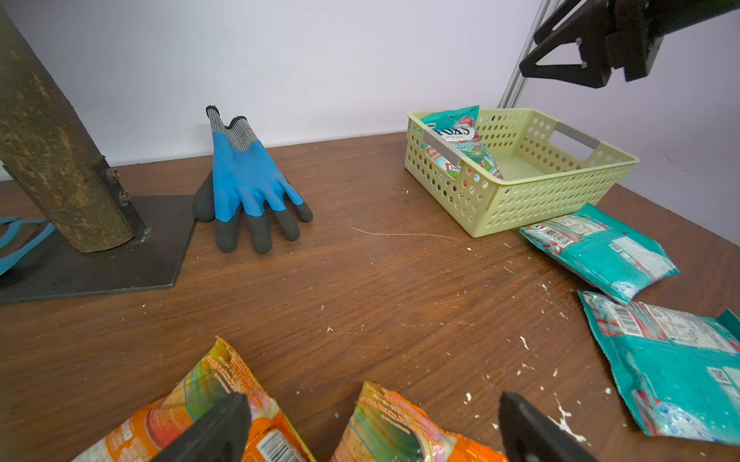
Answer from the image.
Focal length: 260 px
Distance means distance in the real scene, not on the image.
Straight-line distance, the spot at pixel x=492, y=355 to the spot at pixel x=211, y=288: 0.270 metres.
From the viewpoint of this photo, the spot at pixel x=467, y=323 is 0.257 metres away.
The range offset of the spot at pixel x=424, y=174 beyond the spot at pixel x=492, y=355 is 0.166 metres.
